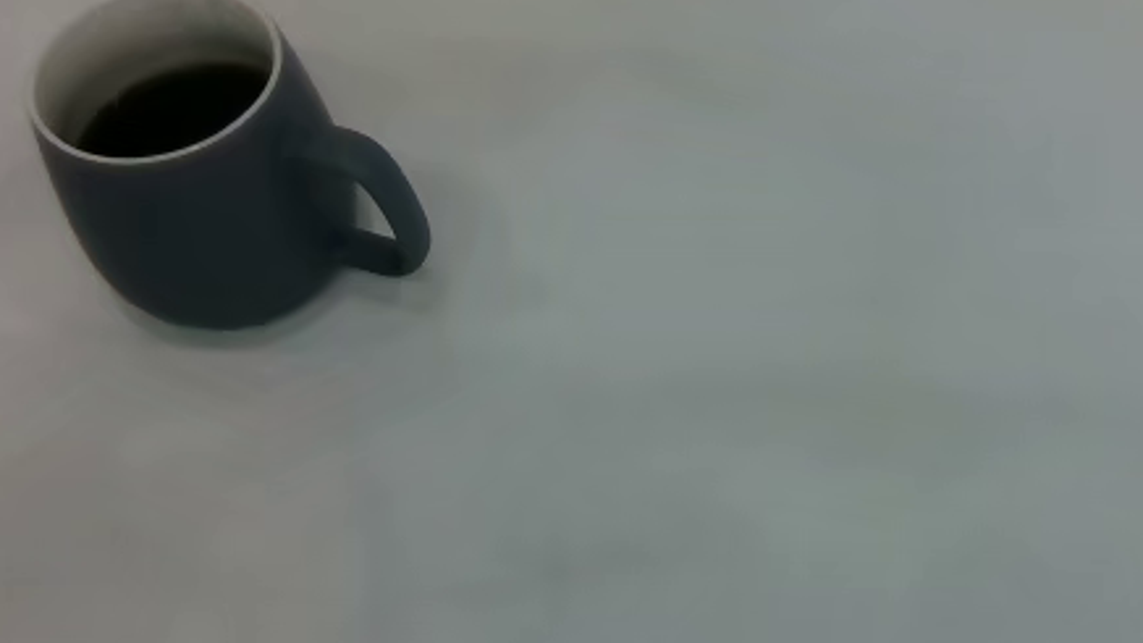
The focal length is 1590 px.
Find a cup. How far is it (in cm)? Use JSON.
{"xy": [205, 198], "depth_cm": 51.6}
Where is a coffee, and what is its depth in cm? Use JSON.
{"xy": [171, 111], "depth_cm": 55.8}
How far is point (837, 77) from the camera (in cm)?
63.8
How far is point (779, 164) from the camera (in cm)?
61.5
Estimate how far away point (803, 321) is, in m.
0.58
